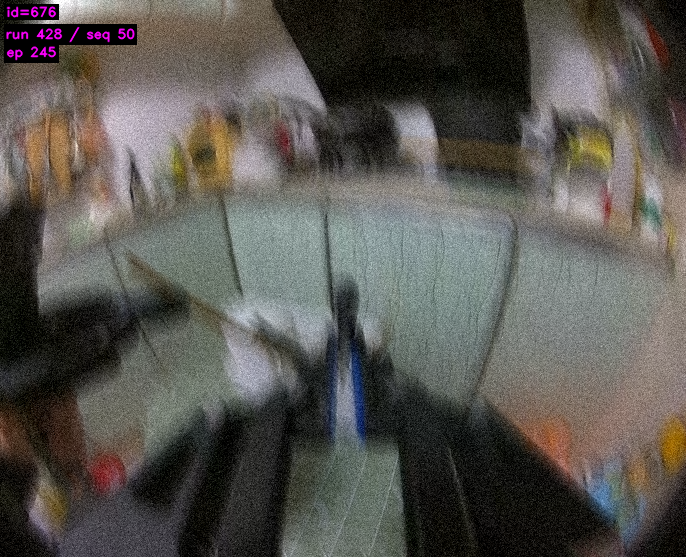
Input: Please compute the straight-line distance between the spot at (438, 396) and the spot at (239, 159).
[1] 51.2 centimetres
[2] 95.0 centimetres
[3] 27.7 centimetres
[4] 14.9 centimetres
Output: 2
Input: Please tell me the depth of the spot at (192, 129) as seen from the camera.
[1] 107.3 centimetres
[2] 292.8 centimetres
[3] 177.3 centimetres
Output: 1
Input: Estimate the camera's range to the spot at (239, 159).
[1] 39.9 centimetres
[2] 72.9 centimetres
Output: 2
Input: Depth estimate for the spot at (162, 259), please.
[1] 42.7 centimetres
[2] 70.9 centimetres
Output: 2
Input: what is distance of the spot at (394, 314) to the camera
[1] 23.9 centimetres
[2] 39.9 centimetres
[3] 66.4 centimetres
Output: 3
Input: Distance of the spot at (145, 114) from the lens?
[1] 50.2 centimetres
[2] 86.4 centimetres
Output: 2
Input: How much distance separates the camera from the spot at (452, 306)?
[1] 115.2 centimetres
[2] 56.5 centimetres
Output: 2
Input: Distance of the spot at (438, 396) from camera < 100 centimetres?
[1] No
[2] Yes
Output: 2
